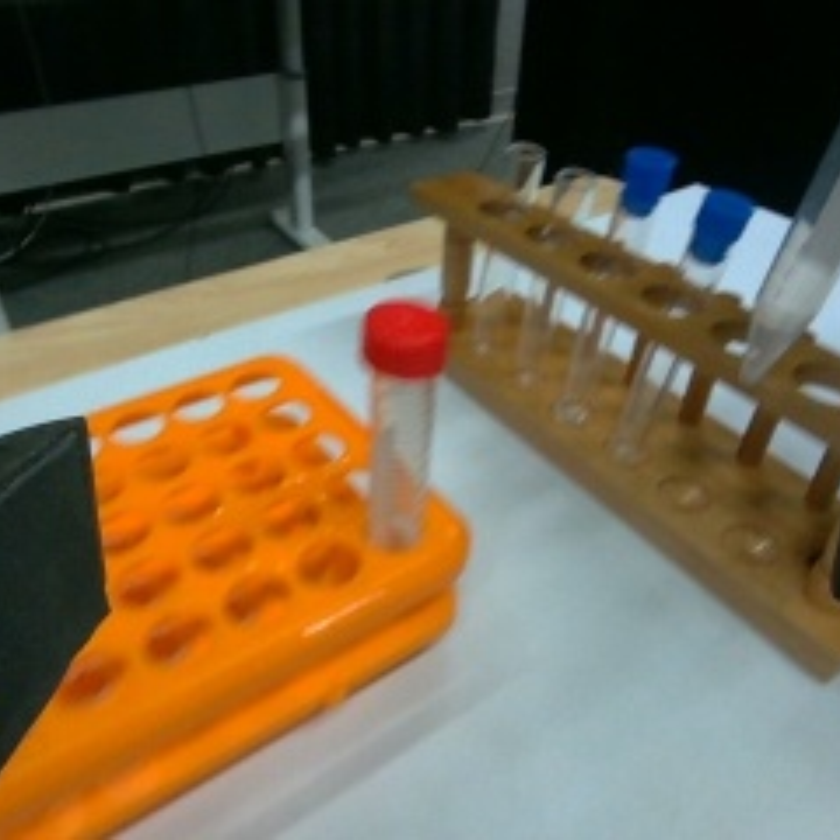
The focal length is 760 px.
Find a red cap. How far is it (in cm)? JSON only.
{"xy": [404, 323], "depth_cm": 17.9}
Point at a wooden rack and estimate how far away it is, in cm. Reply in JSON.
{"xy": [733, 512], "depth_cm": 27.9}
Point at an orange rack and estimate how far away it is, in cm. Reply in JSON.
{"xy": [267, 614], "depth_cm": 20.3}
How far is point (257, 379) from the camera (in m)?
0.29
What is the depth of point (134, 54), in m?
1.85
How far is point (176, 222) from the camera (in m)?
2.00
